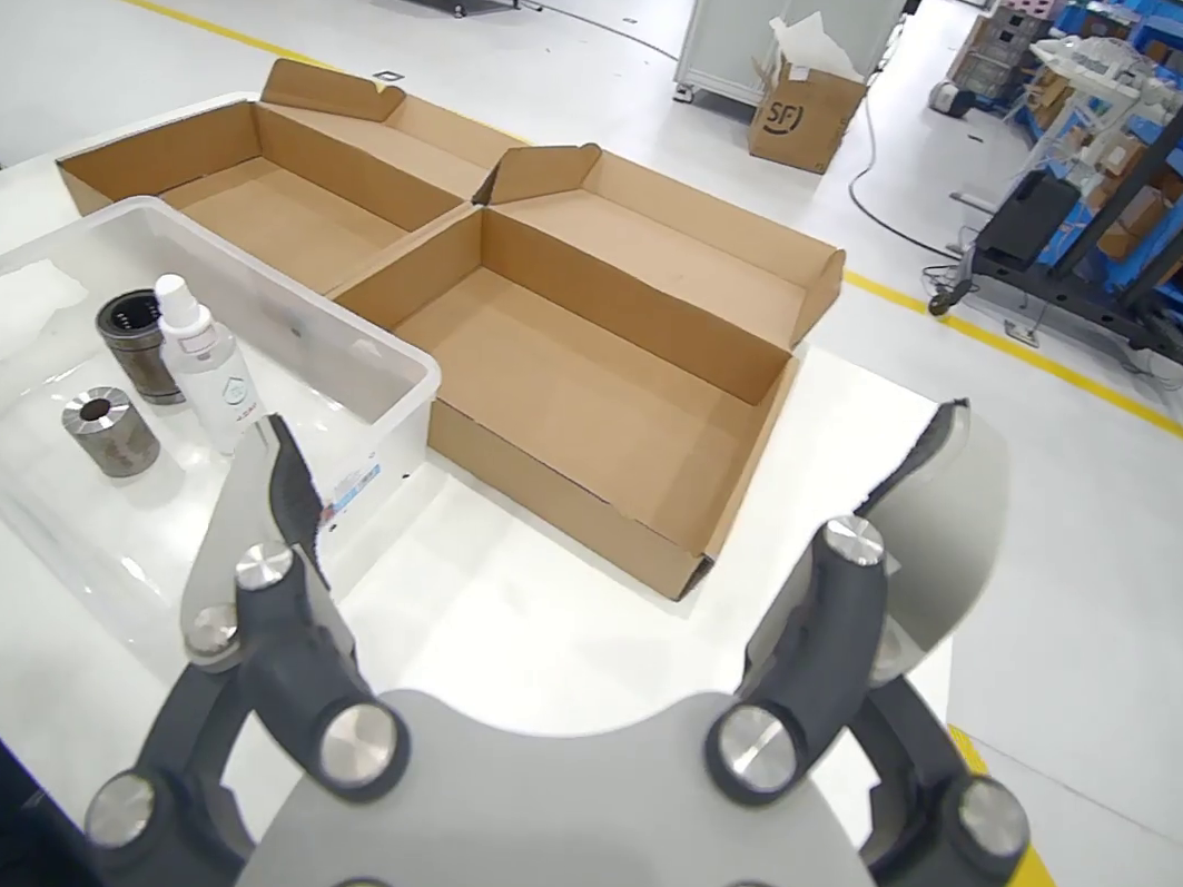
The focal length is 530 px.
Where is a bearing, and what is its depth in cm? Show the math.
Location: (136, 351)
Endpoints: (121, 295), (152, 404)
Apparent size = sqrt((152 - 121)**2 + (404 - 295)**2) = 113 px
True size ~ 8.0 cm
Depth = focal length * true size / apparent size = 530 * 8.0 / 113 = 37.5 cm
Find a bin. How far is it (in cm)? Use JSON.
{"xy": [377, 351], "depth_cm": 35.0}
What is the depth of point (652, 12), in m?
3.964
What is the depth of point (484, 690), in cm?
30.0
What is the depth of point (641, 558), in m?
0.340
